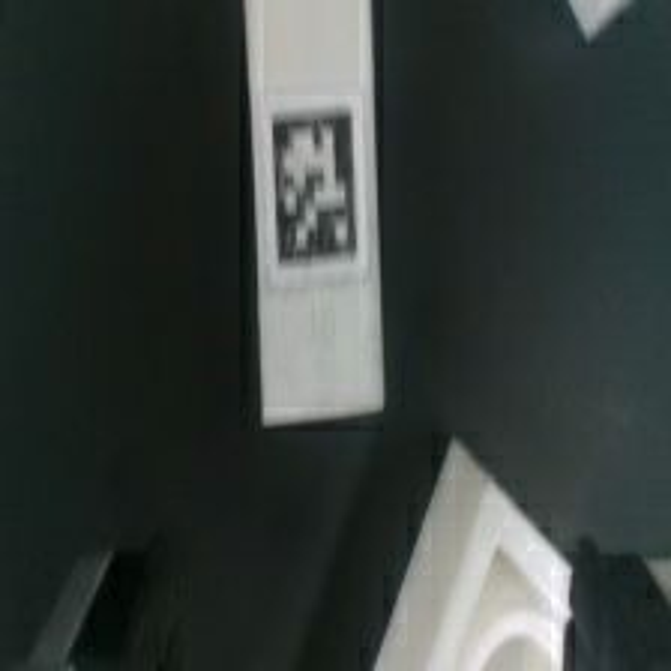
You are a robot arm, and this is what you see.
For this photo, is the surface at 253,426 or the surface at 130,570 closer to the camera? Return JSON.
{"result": "surface at 130,570"}

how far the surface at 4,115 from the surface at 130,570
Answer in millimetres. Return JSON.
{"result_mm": 107}

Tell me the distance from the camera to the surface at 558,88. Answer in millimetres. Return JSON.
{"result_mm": 148}

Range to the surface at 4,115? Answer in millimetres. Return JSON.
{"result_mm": 139}

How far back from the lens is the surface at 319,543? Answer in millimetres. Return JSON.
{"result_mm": 146}

